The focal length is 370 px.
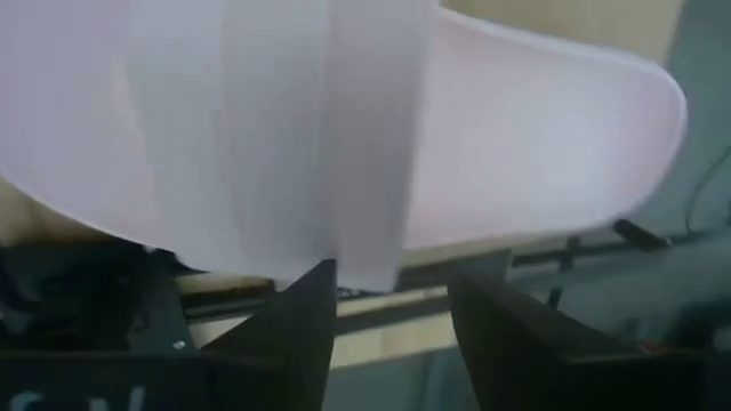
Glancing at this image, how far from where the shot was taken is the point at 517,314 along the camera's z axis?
7.1 cm

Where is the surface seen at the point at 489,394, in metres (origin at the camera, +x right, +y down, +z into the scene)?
(0.028, 0.041, 0.080)

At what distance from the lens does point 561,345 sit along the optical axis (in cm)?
5.9

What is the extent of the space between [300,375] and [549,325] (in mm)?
45

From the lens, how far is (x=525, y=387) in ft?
0.218

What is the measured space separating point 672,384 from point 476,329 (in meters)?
0.047

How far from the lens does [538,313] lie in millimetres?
72

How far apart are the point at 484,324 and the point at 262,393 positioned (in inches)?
2.11

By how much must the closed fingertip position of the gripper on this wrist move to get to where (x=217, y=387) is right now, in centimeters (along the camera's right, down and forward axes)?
(-2.4, -0.1, -7.4)

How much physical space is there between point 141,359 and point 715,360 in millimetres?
55

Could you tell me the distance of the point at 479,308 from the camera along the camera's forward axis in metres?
0.084

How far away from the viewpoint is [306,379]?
0.222 feet

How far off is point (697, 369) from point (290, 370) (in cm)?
5.0

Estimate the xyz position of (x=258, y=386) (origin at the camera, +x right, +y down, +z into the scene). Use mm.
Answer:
(-12, 22, 44)

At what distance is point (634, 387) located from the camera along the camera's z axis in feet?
0.144

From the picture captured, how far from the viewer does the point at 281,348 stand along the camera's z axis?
5.8 cm

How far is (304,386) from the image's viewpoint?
0.067 metres

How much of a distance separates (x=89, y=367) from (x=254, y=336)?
0.029 metres

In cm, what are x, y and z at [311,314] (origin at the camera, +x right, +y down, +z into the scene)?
(-1.0, 2.1, 7.2)

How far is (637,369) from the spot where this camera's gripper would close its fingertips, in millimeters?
69

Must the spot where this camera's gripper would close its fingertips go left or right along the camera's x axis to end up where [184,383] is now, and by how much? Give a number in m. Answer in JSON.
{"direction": "left", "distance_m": 0.027}
